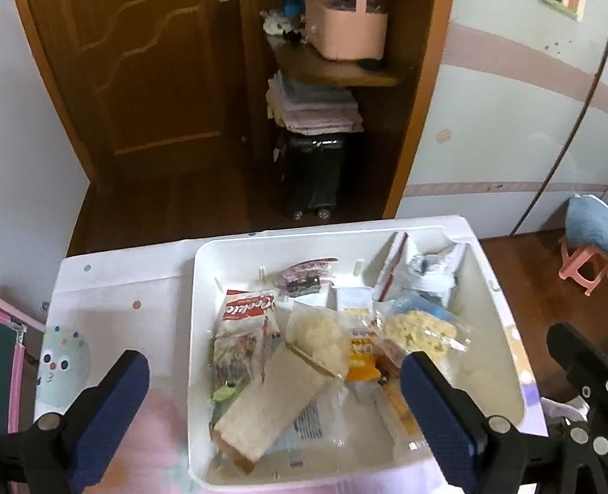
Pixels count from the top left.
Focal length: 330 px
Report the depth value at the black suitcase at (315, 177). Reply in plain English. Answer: The black suitcase at (315, 177) sits 1.187 meters from the camera.
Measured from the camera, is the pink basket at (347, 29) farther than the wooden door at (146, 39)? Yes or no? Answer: No.
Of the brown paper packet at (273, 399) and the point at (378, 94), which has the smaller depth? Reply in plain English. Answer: Of the point at (378, 94) and the brown paper packet at (273, 399), the one nearer the lens is the brown paper packet at (273, 399).
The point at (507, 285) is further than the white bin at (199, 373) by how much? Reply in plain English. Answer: Along the optical axis, the point at (507, 285) lies beyond the white bin at (199, 373) by 0.972 meters.
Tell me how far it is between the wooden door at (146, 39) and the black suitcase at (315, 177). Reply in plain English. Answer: Straight-line distance, the wooden door at (146, 39) to the black suitcase at (315, 177): 0.866 meters.
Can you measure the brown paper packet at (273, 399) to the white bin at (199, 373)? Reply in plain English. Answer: The white bin at (199, 373) lies at a distance from the brown paper packet at (273, 399) of about 0.072 meters.
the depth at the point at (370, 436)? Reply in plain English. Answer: In camera coordinates, the point at (370, 436) has a depth of 0.298 meters.
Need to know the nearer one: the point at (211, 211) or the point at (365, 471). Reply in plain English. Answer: Of the two, the point at (211, 211) and the point at (365, 471), the one nearest the camera is the point at (365, 471).
